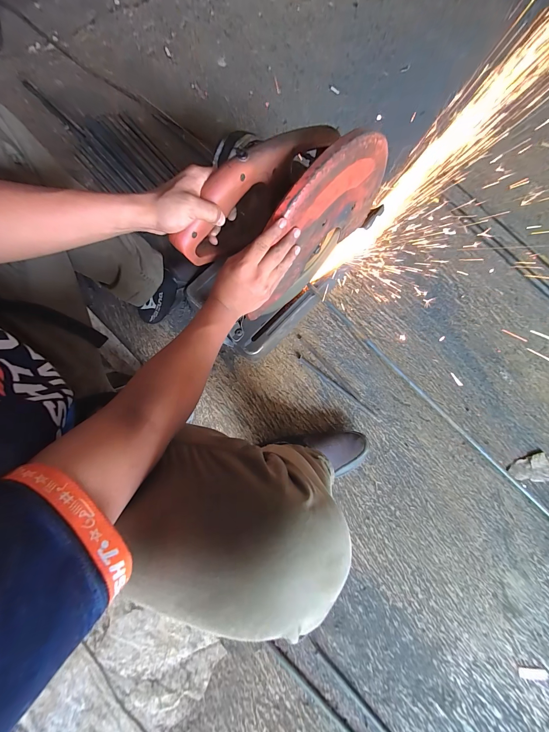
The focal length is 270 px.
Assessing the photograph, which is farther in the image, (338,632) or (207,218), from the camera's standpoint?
(338,632)

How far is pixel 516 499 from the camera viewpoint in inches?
25.73

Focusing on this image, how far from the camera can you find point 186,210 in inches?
12.97

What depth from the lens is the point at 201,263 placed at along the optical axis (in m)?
0.41

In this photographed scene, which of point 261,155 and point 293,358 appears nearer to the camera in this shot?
point 261,155

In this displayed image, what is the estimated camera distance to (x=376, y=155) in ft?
1.36

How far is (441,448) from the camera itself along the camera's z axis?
2.226 feet

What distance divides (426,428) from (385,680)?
546mm

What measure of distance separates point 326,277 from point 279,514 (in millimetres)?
603

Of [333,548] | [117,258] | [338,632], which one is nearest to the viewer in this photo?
[333,548]

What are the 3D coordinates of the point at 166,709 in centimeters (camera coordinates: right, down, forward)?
(-22.3, 71.1, 56.5)

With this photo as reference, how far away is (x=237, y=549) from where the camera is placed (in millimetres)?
188

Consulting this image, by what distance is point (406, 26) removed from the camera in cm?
95.4

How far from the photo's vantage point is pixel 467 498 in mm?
654

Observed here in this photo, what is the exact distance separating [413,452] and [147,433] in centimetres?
64.3

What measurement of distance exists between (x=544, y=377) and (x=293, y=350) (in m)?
0.67

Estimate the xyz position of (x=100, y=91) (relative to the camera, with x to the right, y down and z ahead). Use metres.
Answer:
(-0.569, -0.900, 0.893)

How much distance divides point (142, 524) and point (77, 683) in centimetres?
71.6

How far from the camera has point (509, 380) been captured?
71.6 centimetres

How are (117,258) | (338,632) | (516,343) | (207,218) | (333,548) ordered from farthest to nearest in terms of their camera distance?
(516,343), (338,632), (117,258), (207,218), (333,548)

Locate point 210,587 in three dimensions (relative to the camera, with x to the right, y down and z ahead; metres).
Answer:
(-0.043, 0.151, 0.186)

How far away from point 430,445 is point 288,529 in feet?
2.04

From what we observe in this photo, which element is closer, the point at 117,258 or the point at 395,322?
the point at 117,258
